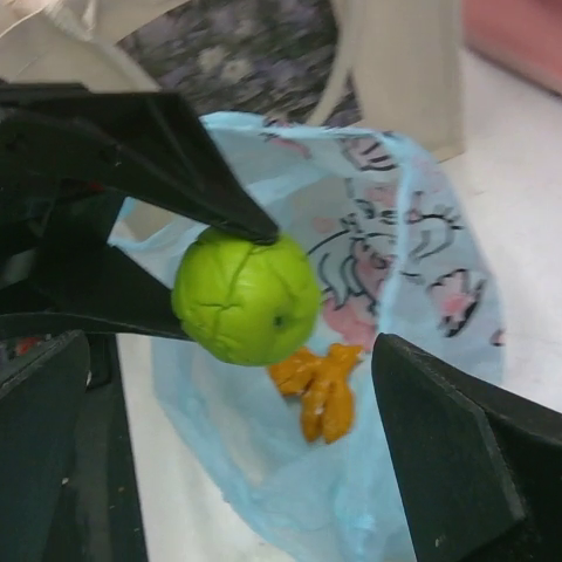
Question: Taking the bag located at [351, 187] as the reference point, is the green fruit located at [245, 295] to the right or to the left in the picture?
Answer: Left.

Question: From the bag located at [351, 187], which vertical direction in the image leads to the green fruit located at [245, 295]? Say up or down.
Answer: Down.

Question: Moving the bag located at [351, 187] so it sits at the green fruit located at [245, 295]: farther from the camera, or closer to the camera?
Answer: Closer.

